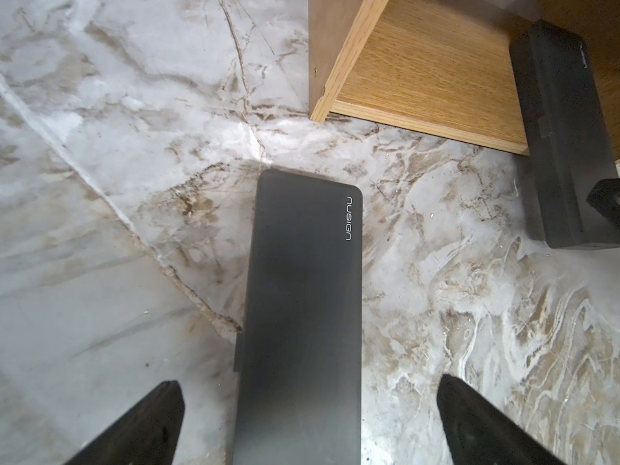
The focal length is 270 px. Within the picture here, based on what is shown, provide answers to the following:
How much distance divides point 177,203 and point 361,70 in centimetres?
15.7

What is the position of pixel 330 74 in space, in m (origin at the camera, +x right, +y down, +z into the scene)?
(0.013, -0.090, 0.165)

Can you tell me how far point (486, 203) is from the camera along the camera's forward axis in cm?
24.1

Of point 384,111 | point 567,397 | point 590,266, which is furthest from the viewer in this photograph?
point 590,266

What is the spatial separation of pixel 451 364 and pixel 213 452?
168 millimetres

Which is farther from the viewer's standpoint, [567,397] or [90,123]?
[567,397]

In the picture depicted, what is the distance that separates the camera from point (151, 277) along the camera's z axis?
0.150 meters

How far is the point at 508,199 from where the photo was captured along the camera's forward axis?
0.251 metres

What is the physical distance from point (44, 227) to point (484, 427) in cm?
20.6

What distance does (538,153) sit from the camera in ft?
0.747

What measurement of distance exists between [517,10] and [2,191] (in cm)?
49.1

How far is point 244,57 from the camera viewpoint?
0.657 feet

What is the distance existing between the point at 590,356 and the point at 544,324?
61 mm

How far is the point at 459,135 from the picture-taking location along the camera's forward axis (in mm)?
223

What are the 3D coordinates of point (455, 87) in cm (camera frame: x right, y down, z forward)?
(12.3, -11.4, 22.8)

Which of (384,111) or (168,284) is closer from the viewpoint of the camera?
(168,284)

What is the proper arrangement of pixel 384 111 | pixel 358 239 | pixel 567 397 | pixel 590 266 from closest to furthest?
pixel 358 239 → pixel 384 111 → pixel 567 397 → pixel 590 266

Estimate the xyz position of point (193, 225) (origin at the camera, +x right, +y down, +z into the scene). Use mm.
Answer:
(-72, -4, 163)

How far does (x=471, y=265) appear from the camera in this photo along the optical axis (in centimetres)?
22.1

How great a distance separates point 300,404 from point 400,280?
10.6cm

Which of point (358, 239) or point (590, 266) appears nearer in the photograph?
point (358, 239)

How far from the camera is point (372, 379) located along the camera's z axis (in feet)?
0.574

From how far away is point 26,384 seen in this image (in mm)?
124
